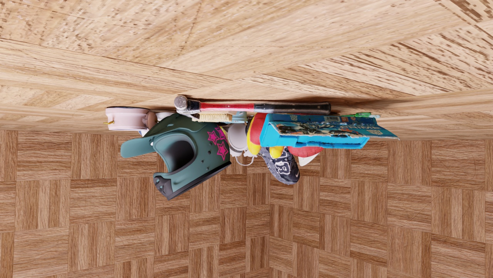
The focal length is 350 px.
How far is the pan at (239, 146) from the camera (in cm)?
129.8
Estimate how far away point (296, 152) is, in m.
0.84
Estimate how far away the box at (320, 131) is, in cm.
73.6
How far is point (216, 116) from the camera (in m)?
0.86
